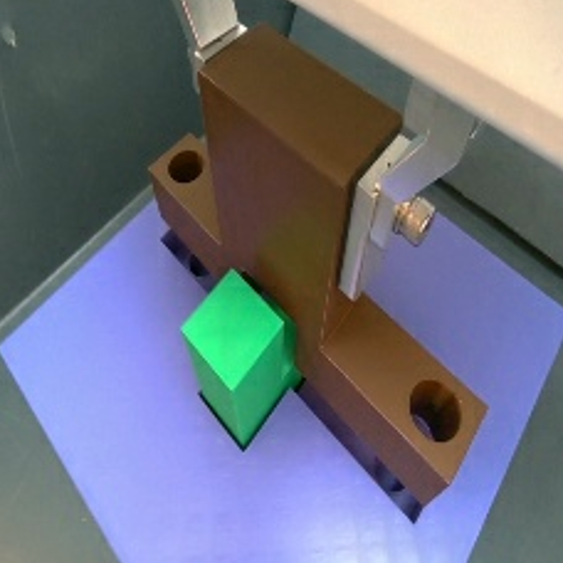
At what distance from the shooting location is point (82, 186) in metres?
0.29

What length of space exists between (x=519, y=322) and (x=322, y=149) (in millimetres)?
171

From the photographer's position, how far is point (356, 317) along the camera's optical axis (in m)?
0.17

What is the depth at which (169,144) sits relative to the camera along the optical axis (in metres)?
0.34

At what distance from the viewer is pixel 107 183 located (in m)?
0.30

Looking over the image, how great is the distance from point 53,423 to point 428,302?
8.17 inches

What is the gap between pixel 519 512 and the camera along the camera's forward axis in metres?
0.23

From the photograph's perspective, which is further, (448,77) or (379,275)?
(379,275)

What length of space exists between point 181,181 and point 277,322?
4.09 inches

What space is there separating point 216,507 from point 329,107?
13.9cm

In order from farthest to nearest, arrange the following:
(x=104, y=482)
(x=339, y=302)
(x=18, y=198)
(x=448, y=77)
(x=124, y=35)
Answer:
(x=124, y=35)
(x=18, y=198)
(x=104, y=482)
(x=339, y=302)
(x=448, y=77)

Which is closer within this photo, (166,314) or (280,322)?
(280,322)

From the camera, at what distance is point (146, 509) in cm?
17.4

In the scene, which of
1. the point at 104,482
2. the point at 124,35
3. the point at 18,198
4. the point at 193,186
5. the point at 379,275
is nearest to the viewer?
the point at 104,482

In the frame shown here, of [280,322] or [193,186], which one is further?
[193,186]

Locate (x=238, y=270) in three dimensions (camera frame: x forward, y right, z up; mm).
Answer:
(184, -21, 4)

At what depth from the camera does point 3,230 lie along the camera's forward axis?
255 millimetres

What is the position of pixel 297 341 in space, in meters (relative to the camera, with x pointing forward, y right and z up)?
(0.175, 0.007, -0.021)

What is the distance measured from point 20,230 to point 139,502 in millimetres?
180

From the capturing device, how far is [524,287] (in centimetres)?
22.9

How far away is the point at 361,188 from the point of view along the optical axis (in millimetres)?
107

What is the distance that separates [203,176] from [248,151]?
0.08m

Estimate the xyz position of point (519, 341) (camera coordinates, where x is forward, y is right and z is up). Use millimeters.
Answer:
(213, 131, -25)
